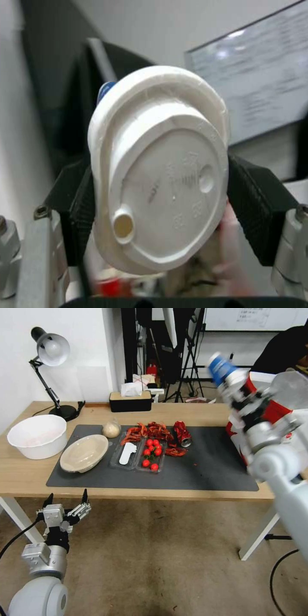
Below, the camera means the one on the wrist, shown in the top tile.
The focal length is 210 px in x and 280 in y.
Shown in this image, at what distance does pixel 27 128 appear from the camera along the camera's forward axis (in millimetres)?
825

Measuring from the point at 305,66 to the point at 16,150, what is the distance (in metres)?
2.786

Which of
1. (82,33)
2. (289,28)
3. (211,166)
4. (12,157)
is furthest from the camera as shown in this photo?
(289,28)

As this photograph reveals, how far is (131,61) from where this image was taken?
1165mm

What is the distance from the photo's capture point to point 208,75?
7.752 feet

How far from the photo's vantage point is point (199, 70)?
2361mm

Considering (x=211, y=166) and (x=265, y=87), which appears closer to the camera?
(x=211, y=166)

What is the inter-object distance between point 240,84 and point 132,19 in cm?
137.1

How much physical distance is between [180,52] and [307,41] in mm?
1363

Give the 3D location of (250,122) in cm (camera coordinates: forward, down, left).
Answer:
(240.2, -26.4, -109.9)

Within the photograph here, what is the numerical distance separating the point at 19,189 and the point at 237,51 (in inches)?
92.18

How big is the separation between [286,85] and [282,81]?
50mm

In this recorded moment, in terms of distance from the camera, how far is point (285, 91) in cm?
236.3

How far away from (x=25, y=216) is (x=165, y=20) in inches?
88.99

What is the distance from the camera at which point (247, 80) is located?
2.355m

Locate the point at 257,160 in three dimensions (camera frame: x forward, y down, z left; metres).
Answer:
(2.584, 0.058, -1.265)

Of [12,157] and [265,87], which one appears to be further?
[265,87]

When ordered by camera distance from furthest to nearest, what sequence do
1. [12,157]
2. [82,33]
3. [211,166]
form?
[82,33]
[12,157]
[211,166]

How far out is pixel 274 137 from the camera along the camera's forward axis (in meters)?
2.568

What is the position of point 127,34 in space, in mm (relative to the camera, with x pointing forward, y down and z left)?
(2473, -1074, 322)

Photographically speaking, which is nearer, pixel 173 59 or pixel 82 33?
pixel 82 33

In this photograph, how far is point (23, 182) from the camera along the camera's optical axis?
750 mm

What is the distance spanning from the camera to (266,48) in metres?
2.324
